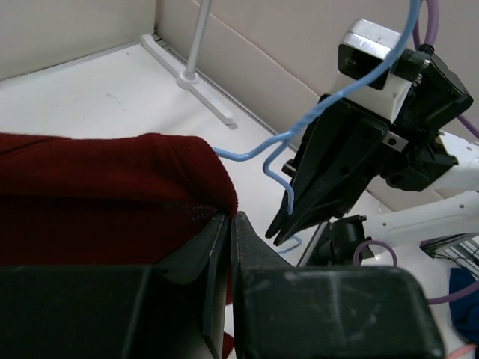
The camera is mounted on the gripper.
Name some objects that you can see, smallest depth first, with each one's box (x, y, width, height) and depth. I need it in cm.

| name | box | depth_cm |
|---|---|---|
| dark blue cloth | [449, 268, 30, 91] | 66.6 |
| white metal rack | [141, 0, 94, 126] | 79.0 |

